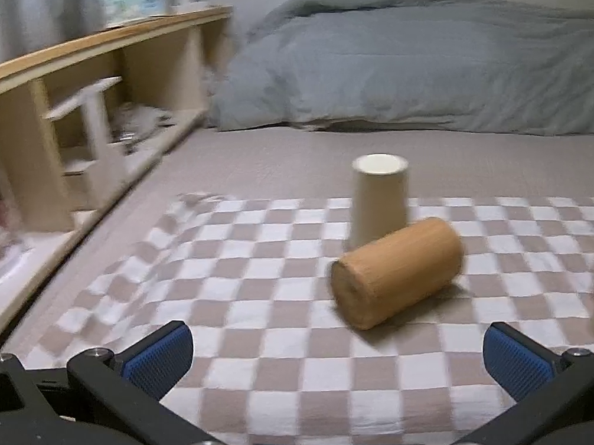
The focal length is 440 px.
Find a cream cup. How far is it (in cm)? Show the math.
Position in the image: (379, 196)
Opposite edges: (351, 200), (407, 203)
Span in the image = sqrt((407 - 351)^2 + (203 - 200)^2) = 56 px
True span ≈ 6.1 cm
Distance from the camera = focal length * true span / span in the image = 440 * 6.1 / 56 = 47.9 cm
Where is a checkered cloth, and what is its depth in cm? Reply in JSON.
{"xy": [232, 359], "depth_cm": 36.8}
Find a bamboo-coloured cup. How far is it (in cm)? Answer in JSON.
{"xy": [395, 272], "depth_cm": 38.2}
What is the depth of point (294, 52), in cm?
112.3
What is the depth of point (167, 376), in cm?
11.7
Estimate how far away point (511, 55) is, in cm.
112.6
